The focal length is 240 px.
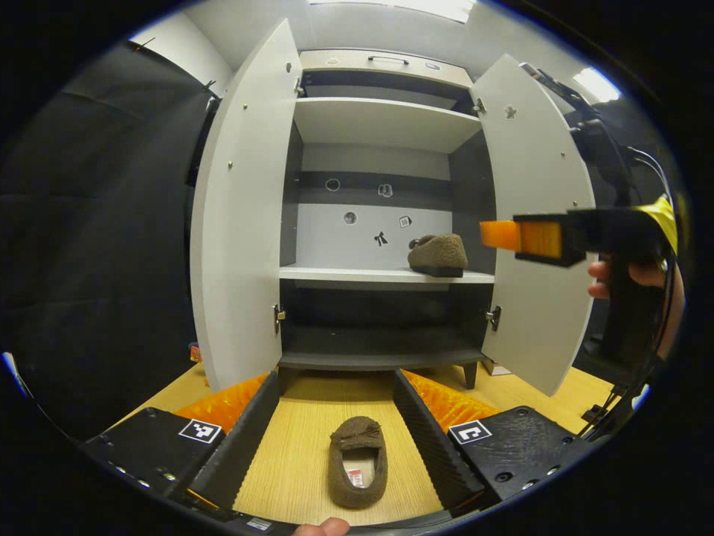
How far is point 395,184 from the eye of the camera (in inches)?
28.32

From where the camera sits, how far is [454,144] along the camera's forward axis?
613mm

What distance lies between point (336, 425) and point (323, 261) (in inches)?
20.87

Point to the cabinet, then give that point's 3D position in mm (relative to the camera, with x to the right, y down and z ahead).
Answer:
(384, 126), at (81, -447, 554)

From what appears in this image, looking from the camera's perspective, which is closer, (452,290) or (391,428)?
(391,428)

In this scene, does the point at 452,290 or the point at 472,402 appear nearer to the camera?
the point at 472,402

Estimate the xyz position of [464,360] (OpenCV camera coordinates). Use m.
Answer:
(0.212, 0.203, 0.398)

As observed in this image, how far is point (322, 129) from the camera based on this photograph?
576 millimetres

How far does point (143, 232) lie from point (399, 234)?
85.7 cm

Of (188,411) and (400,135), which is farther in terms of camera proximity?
(400,135)

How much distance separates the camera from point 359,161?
2.309ft

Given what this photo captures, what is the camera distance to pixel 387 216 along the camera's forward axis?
729 millimetres

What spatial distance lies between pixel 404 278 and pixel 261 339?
0.841 ft

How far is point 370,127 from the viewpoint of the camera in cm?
56.3

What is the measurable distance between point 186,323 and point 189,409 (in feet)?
2.903

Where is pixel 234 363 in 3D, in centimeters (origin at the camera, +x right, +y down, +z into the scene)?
(-13.4, 12.0, 21.7)

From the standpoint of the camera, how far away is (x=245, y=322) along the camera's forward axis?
0.846 ft

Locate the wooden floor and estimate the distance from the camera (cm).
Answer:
[309, 439], 28.0 cm

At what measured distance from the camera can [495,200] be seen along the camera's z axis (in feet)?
1.393
